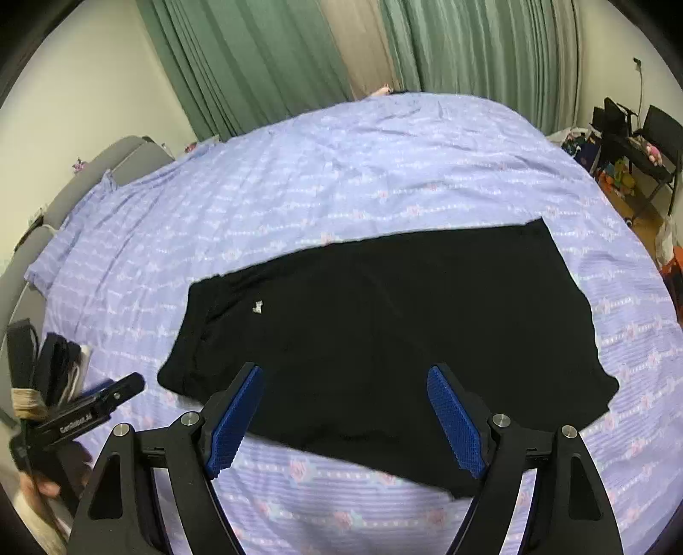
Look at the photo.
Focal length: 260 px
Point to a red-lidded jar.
The camera can't see the red-lidded jar from here.
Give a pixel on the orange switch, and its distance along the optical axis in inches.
I can't find the orange switch in this picture.
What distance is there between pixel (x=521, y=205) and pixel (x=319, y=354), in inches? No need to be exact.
The Euclidean distance from pixel (x=521, y=205) to pixel (x=319, y=354) measures 15 in.
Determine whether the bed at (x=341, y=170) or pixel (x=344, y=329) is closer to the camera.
When the bed at (x=341, y=170) and pixel (x=344, y=329) are compared by distance to the camera, the closer is pixel (x=344, y=329).
